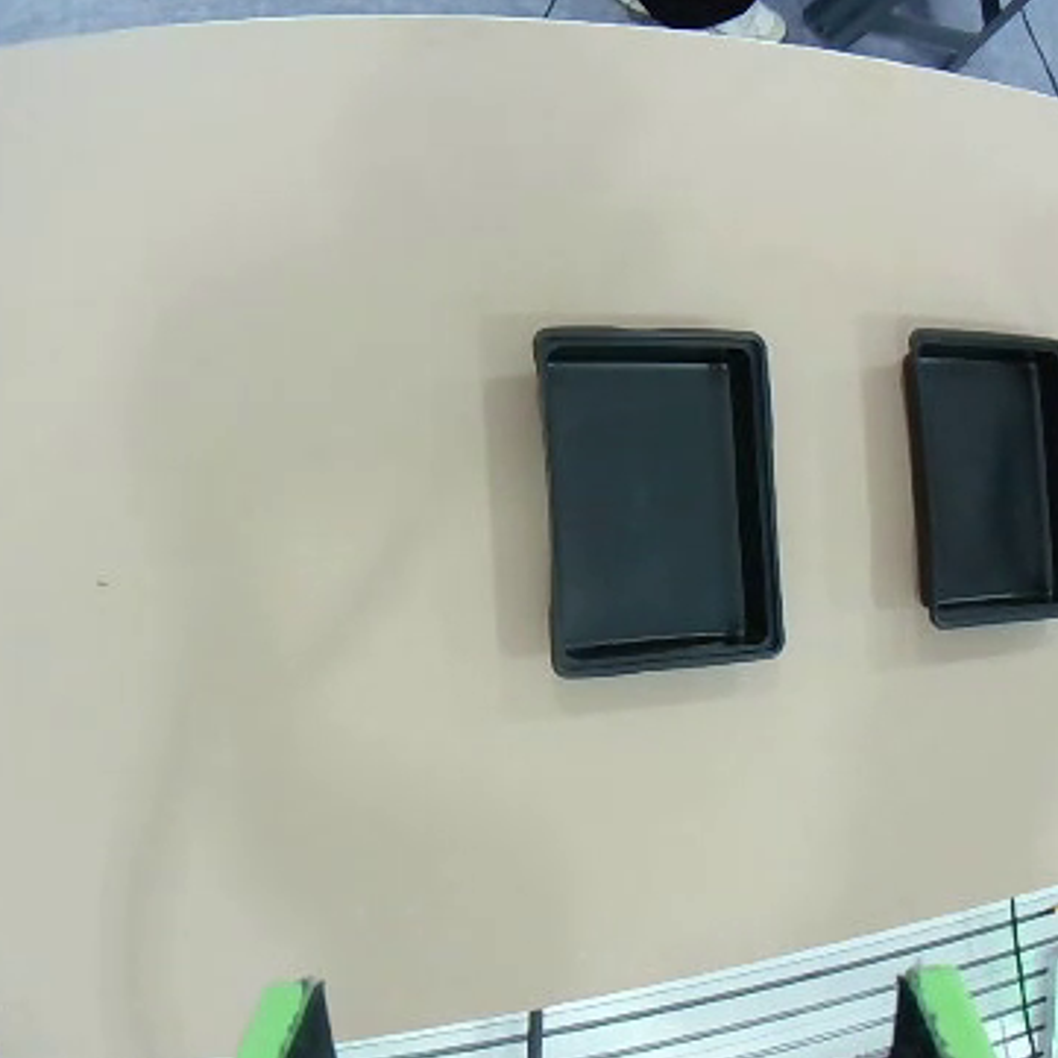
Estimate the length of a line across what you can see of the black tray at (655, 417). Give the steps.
Real size ≈ 18.9 cm
Opposite edges: (649, 332), (668, 666)
Size in pixels = √((668 − 649)² + (666 − 332)²) = 335 px
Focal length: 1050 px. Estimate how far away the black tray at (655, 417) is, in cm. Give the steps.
Distance from the camera = focal length × real size ÷ size in pixels = 1050 × 18.9 ÷ 335 = 59.2 cm
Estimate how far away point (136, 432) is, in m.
0.512
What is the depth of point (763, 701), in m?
0.640
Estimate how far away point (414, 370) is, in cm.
55.6
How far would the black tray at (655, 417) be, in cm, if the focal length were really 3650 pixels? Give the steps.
Distance from the camera = focal length × real size ÷ size in pixels = 3650 × 18.9 ÷ 335 = 205.9 cm
